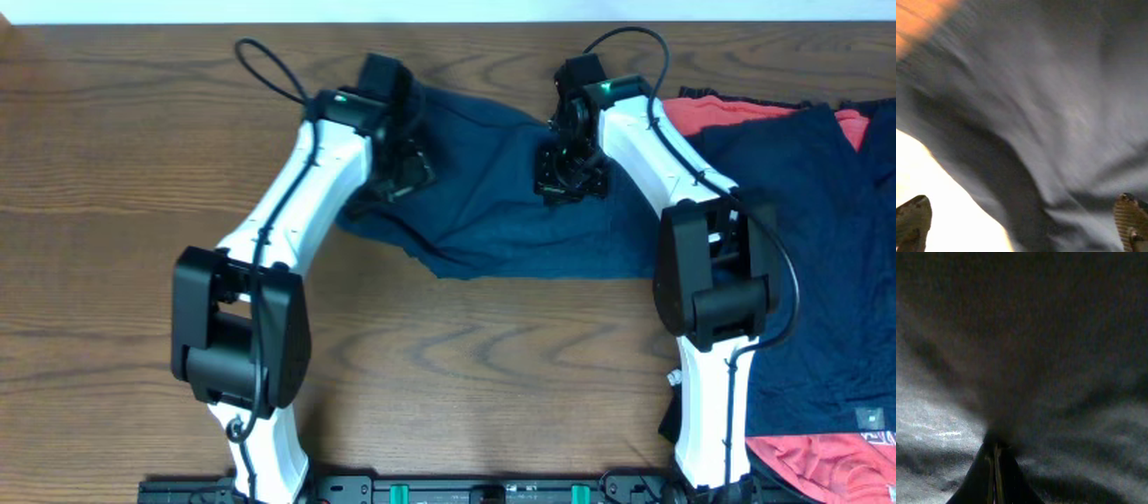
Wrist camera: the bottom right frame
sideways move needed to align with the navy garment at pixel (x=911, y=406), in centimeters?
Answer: 3.5 centimeters left.
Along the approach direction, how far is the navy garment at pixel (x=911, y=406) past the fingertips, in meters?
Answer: Something like 0.013 meters.
